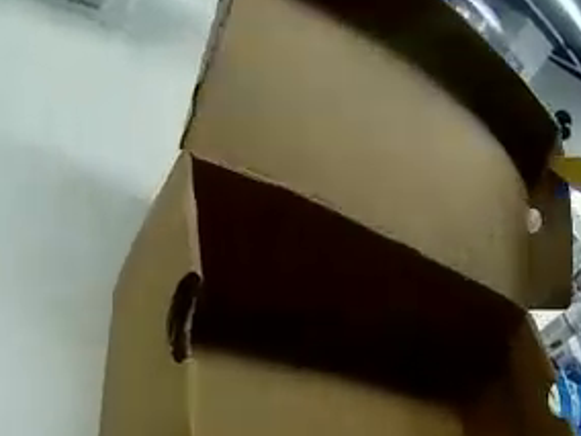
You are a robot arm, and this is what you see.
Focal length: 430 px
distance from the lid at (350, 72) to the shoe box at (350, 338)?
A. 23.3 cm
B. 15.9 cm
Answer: B.
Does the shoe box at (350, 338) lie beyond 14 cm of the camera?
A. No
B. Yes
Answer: B.
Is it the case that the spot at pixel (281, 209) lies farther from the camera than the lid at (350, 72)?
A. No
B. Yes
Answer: A.
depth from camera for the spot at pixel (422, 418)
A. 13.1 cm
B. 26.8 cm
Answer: B.
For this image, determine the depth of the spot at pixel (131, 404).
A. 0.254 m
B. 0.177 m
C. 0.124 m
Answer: C.
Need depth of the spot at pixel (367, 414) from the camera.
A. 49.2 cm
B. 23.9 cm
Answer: B.
